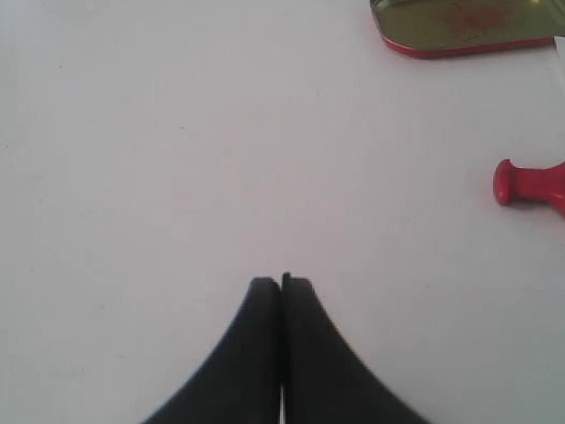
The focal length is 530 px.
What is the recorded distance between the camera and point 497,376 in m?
0.214

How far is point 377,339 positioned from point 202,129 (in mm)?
157

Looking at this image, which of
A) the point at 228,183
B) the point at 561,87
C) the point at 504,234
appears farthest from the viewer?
the point at 561,87

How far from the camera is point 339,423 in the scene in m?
0.068

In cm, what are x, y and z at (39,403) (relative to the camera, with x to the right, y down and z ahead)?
(-9.4, 7.4, 21.2)

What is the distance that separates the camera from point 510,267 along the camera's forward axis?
24.4cm

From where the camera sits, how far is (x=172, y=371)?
0.716 feet

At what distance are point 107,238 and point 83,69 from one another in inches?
5.87

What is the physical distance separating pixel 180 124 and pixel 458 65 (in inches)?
7.12

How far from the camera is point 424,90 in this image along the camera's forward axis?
1.058 ft

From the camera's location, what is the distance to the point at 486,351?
220mm

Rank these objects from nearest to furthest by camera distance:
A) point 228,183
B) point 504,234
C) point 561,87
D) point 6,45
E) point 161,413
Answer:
point 161,413 → point 504,234 → point 228,183 → point 561,87 → point 6,45

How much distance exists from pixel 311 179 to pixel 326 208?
21 millimetres

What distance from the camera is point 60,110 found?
0.323 metres

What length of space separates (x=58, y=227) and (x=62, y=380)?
0.080 m

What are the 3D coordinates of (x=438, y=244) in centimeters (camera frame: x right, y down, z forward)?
(7.3, 1.5, 25.2)

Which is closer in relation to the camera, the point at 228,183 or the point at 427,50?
the point at 228,183

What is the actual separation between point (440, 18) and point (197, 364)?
0.289 metres

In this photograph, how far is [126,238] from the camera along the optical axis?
0.260 meters

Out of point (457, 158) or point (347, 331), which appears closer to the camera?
point (347, 331)

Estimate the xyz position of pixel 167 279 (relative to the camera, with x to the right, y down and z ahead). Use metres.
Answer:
(-0.053, 0.031, 0.244)

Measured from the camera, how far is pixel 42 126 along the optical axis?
315 millimetres

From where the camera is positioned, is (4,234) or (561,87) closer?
(4,234)
